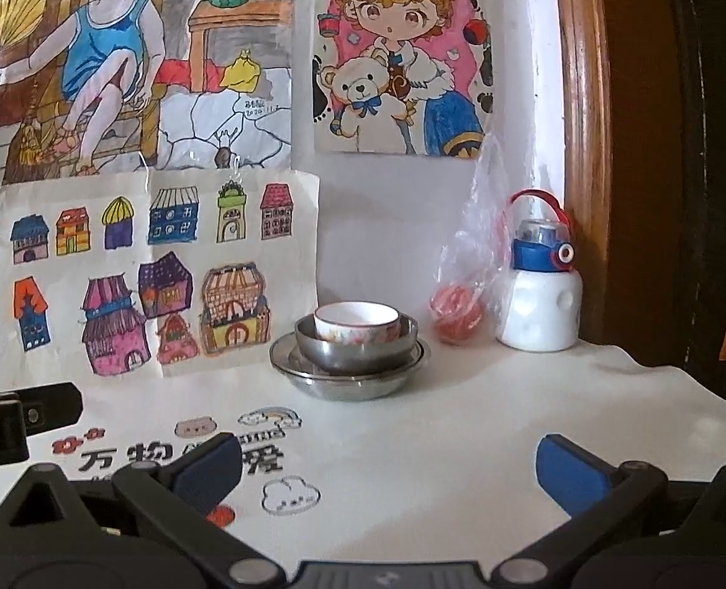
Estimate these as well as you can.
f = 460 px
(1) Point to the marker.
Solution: can't see any marker
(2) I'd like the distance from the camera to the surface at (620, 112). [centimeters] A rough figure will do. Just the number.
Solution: 51
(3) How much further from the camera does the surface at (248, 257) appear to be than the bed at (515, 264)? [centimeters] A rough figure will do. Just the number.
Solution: not in view
